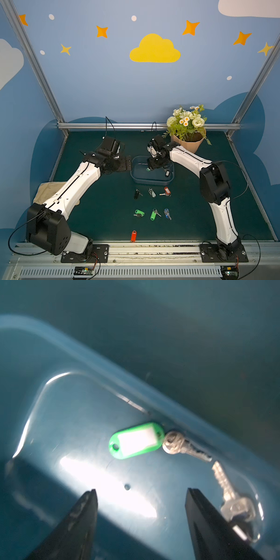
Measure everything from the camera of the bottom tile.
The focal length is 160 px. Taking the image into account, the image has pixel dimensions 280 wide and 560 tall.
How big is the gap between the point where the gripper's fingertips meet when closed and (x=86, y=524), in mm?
34

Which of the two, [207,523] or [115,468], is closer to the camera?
[207,523]

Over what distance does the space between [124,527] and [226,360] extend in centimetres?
16.2

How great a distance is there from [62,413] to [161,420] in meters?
0.09

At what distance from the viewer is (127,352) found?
5.19 inches

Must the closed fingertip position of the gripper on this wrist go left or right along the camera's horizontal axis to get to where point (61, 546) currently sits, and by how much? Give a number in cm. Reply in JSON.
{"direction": "left", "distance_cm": 3.3}

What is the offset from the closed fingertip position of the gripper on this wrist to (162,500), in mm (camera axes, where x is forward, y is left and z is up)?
(46, -17, -18)

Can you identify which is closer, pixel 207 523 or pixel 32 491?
pixel 207 523

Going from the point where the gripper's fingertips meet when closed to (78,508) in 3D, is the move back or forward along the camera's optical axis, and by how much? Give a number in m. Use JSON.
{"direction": "back", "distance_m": 0.019}

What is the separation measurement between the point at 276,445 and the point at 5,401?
214 mm

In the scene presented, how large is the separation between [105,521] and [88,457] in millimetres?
59

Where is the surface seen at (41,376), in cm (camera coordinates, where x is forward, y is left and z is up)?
(13.5, 8.7, 3.6)

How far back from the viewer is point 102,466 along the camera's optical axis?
144 mm

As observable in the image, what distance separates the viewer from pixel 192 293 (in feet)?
0.40

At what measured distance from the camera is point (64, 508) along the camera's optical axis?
146mm

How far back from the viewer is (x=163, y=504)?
5.59 inches

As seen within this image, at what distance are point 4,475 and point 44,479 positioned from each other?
3.2 cm

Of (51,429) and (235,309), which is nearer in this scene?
(235,309)

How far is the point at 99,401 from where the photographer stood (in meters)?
0.14

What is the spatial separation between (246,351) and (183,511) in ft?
0.44

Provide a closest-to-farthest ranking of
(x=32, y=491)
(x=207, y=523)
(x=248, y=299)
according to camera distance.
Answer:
(x=207, y=523), (x=248, y=299), (x=32, y=491)

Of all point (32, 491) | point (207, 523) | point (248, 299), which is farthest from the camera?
point (32, 491)

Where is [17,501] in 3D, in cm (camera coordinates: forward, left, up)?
(13.3, 10.5, -6.5)

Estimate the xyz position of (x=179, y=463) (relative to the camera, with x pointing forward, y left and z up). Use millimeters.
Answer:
(137, -34, -35)

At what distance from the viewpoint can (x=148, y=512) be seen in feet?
0.47

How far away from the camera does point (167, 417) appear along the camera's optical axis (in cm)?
13.2

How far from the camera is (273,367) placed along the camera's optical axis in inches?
4.84
